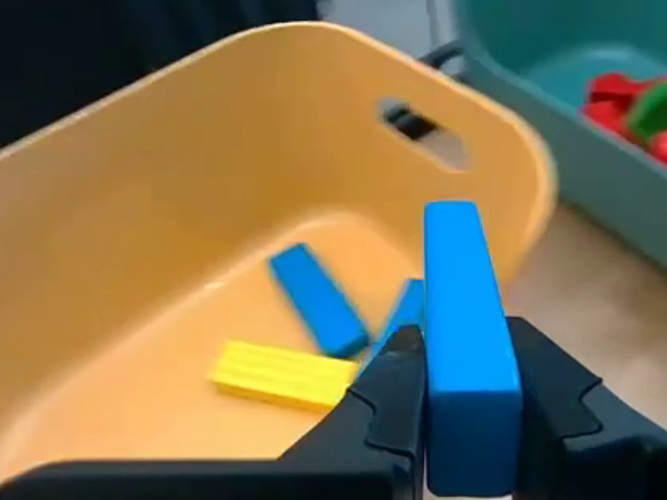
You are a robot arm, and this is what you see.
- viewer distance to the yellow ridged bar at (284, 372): 0.262 m
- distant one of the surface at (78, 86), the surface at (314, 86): The surface at (78, 86)
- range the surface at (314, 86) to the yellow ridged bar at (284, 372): 0.146 m
